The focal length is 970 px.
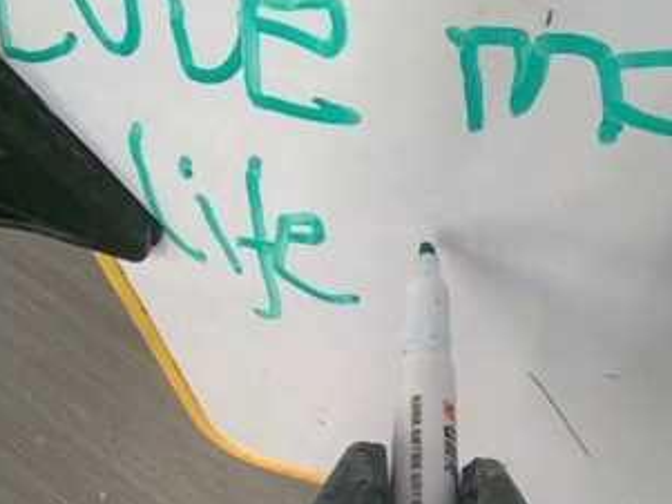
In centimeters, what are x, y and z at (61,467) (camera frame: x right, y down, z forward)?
(-10.4, 8.3, 37.6)

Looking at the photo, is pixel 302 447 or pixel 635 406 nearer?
pixel 635 406

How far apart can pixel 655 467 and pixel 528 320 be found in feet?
0.185

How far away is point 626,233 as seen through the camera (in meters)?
0.171

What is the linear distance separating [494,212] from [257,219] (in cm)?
5.9

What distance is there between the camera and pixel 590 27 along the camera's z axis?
0.144 metres

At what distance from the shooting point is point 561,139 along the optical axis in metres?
0.163

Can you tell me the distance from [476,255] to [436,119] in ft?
0.113

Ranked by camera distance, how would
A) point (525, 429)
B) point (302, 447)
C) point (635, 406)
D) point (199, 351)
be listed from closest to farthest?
1. point (635, 406)
2. point (525, 429)
3. point (199, 351)
4. point (302, 447)

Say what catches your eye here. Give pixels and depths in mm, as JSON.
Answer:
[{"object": "green marker", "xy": [427, 375], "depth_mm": 151}]

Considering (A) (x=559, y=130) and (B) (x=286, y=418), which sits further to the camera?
(B) (x=286, y=418)

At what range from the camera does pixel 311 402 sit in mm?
276

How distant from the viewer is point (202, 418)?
0.315 m

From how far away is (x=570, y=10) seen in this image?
0.472 ft

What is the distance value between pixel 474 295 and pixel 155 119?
76 millimetres

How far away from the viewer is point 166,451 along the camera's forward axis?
14.02 inches

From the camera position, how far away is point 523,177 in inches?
6.83

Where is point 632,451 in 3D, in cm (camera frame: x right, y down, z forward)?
(7.1, 4.8, 22.2)
